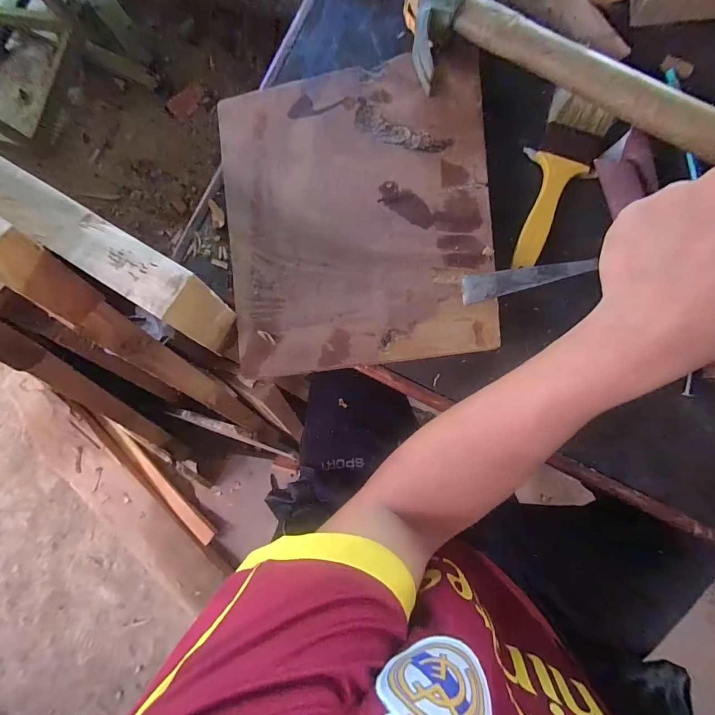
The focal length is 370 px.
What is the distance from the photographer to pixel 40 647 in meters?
1.055

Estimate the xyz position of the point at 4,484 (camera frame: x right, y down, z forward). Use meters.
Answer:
(-1.068, 0.383, 1.130)

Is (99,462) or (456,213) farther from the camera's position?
(99,462)

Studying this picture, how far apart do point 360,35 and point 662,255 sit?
0.344 metres

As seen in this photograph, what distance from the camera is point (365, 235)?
31.8cm

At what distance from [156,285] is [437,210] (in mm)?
223

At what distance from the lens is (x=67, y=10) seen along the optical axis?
46.74 inches

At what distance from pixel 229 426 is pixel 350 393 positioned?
41.2 centimetres

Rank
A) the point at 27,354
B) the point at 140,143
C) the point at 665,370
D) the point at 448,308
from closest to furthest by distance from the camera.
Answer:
the point at 665,370
the point at 448,308
the point at 27,354
the point at 140,143

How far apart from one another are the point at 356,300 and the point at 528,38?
245 mm

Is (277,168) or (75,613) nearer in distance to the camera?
(277,168)

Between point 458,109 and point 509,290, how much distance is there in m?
0.164

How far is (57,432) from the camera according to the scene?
1084 millimetres

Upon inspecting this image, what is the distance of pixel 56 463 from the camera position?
1092mm

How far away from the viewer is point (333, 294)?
31.7 centimetres

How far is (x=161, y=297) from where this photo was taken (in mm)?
245

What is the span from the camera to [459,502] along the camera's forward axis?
26.1cm

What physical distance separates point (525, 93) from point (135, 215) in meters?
1.279

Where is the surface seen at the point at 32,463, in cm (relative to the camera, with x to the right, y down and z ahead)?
(-97.7, 31.8, 112.2)

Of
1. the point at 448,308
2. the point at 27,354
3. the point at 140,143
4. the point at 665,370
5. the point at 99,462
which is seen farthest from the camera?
the point at 140,143

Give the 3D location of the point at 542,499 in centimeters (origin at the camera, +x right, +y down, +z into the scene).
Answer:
(48.4, 37.3, 98.1)

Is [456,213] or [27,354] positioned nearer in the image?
[456,213]

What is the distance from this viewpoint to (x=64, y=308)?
0.295 m
